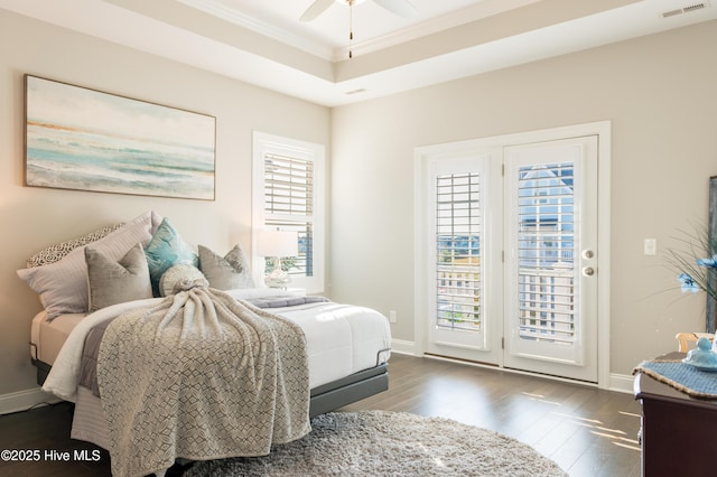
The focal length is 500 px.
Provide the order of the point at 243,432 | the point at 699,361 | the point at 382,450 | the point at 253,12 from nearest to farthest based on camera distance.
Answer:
the point at 699,361 → the point at 243,432 → the point at 382,450 → the point at 253,12

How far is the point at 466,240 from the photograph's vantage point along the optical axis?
16.0 ft

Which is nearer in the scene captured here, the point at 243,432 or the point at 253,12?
the point at 243,432

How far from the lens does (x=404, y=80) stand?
16.1 feet

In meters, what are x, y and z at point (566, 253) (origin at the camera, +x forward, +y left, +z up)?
(4.25, -1.76, -0.13)

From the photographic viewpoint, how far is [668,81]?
12.5 feet

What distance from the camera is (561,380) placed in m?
4.29

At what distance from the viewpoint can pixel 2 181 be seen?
11.2 feet

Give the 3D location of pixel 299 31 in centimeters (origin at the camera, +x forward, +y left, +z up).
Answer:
(445, 52, 183)

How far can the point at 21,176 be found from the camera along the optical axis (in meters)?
3.51

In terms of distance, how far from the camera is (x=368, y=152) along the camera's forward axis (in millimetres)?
5617

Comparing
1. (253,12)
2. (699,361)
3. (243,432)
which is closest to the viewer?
(699,361)

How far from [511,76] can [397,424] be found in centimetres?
320

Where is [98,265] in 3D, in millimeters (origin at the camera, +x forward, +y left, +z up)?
(3135, 1625, -171)

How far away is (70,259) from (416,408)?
2.61 m

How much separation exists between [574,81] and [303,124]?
2.78 meters

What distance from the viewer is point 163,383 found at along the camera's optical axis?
7.22ft

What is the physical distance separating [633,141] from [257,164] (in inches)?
133

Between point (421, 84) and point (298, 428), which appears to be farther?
point (421, 84)

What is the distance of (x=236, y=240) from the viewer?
4910 mm

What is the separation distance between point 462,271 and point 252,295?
7.49 ft

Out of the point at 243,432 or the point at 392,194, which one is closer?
the point at 243,432

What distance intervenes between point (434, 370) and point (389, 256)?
52.8 inches
